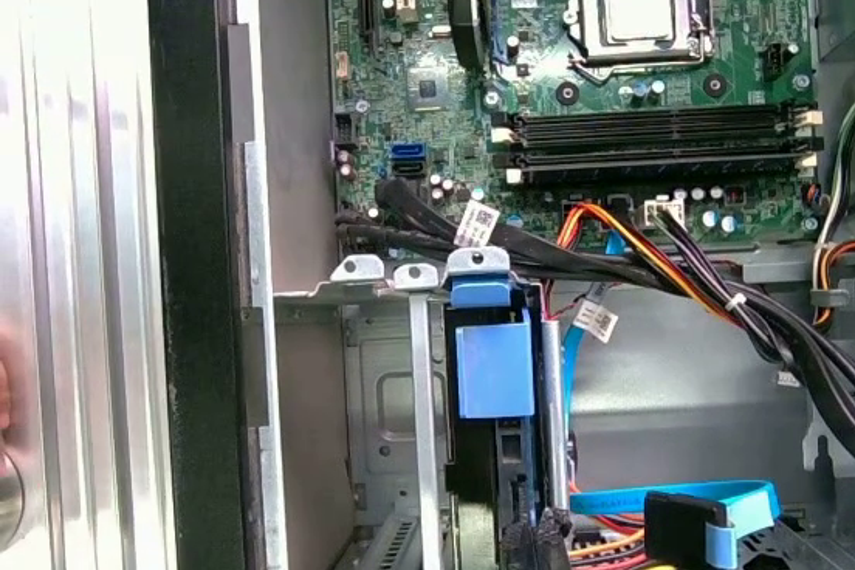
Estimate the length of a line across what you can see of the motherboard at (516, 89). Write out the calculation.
Physical size ≈ 24.5 cm
Opposite edges: (333, 89), (813, 89)
Size in pixels = 813 - 333 = 480 px
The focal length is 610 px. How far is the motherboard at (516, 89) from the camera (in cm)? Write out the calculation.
Depth = focal length × physical size / size in pixels = 610 × 24.5 / 480 = 31.1 cm
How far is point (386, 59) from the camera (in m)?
0.31
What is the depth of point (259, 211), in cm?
16.4
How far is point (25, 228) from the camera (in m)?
0.34
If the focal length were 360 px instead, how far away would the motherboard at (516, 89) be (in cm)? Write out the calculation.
Depth = focal length × physical size / size in pixels = 360 × 24.5 / 480 = 18.4 cm
